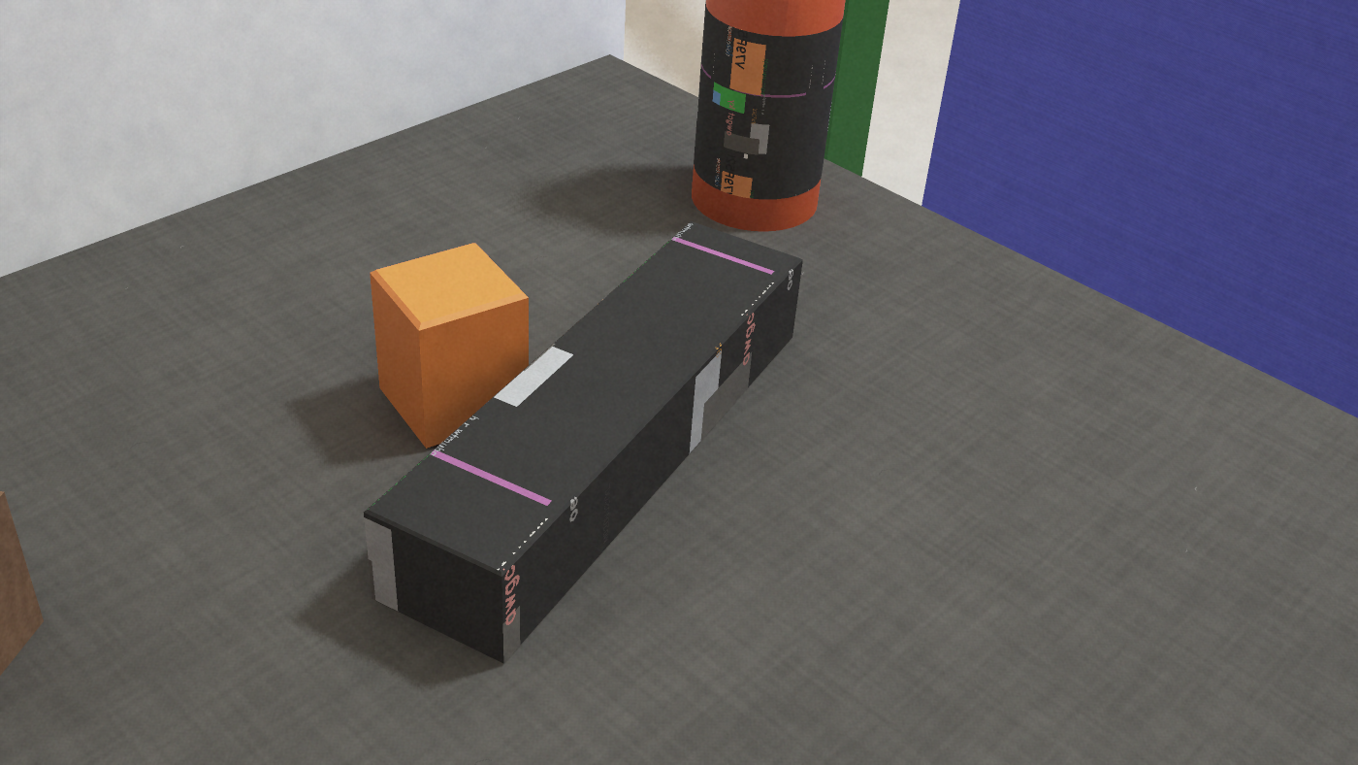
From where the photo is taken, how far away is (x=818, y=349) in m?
0.517

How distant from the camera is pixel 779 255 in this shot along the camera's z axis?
50.0 cm

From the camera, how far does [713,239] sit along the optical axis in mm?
506

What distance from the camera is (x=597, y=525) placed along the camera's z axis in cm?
41.5

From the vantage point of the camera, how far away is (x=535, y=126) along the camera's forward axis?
641 millimetres

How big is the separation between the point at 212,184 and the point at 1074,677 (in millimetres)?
383

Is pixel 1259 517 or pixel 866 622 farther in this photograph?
pixel 1259 517

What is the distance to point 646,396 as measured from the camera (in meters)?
0.431

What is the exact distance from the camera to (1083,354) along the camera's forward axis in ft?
1.720

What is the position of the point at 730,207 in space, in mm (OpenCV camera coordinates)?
(21, -71, 576)

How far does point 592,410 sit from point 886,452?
0.352ft

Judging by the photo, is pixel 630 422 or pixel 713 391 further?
pixel 713 391

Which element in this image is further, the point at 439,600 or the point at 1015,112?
the point at 1015,112

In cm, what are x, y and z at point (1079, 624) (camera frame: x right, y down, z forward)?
(11.7, 7.1, 41.5)

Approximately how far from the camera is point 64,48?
0.502 metres

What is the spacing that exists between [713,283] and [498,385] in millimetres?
82

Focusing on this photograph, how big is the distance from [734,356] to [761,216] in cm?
12.1
